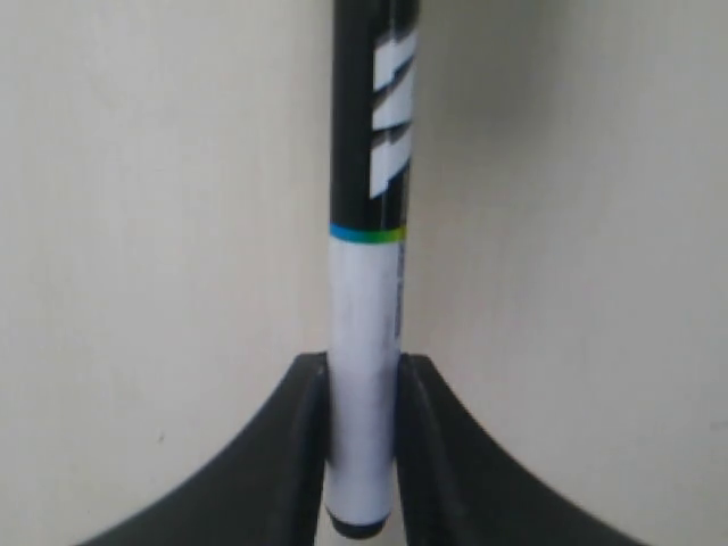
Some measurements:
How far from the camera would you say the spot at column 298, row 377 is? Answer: 4.0in, roughly.
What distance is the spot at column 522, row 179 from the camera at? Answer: Approximately 5.4in.
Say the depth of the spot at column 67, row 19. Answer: Around 5.7in.
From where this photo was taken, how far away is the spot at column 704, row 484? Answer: The spot at column 704, row 484 sits about 5.8in away.
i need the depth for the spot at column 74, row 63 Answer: Estimated at 5.8in.
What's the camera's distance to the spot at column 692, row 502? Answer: Looks like 5.9in.
